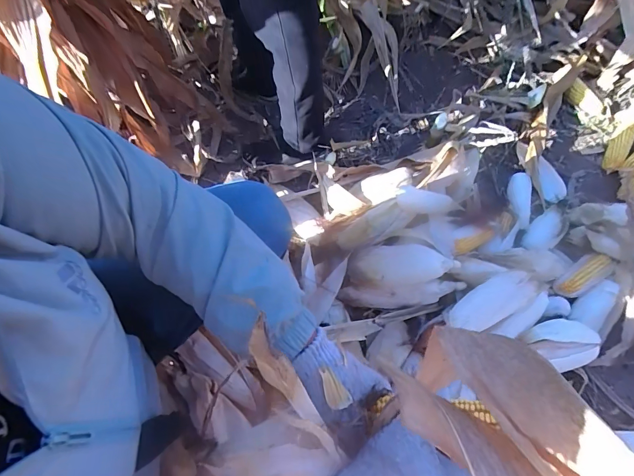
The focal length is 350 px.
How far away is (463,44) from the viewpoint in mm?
1194

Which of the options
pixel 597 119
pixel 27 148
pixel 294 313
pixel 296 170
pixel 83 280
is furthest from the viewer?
pixel 597 119

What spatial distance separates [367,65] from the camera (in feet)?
3.745

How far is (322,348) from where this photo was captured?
0.353 metres

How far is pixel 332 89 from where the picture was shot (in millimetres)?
1094

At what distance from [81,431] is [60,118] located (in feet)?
0.671

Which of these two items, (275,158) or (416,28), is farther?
(416,28)

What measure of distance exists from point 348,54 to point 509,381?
110.6 centimetres

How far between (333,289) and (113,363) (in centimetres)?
51.9

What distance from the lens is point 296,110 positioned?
2.701 feet

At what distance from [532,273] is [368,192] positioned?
384 millimetres

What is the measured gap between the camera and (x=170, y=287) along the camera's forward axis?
362 mm

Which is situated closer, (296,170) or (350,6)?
(296,170)

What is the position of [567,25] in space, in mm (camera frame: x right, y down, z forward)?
(835, -708, 1183)

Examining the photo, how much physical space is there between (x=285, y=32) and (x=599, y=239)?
821 millimetres

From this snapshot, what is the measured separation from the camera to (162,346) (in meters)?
0.426

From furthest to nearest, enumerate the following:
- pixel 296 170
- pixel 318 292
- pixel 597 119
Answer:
pixel 597 119 → pixel 296 170 → pixel 318 292

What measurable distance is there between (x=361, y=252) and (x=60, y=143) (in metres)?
0.640

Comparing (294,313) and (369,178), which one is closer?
(294,313)

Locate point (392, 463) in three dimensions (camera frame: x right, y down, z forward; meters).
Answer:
(0.059, 0.176, 0.277)

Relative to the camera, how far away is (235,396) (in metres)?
0.572

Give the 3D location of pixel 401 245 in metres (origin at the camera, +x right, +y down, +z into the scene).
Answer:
(0.182, 0.017, 0.768)

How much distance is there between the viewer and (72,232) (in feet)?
0.835
